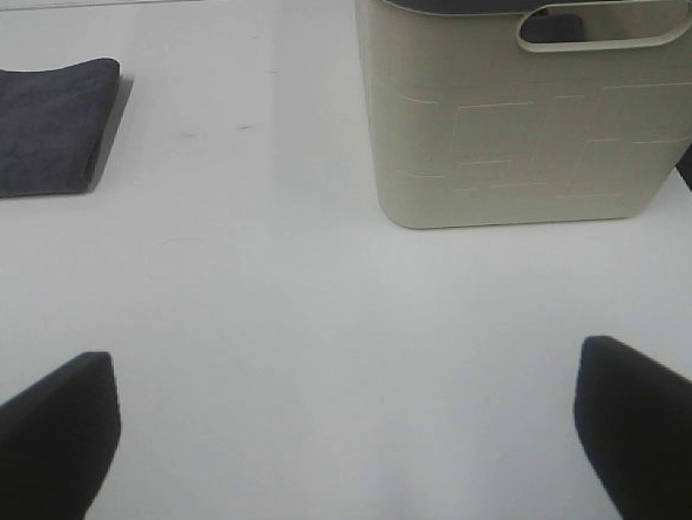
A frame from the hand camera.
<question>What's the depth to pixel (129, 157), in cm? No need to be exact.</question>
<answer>51 centimeters</answer>
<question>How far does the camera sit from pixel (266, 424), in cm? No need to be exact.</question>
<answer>36 centimeters</answer>
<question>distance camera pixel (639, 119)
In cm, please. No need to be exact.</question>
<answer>36 centimeters</answer>
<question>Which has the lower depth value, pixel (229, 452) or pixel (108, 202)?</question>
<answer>pixel (229, 452)</answer>
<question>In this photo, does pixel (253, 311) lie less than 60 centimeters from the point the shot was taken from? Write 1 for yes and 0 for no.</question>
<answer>1</answer>
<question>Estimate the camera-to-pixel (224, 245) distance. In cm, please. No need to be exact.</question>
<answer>45 centimeters</answer>
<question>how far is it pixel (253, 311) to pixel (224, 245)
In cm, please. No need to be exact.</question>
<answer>7 centimeters</answer>
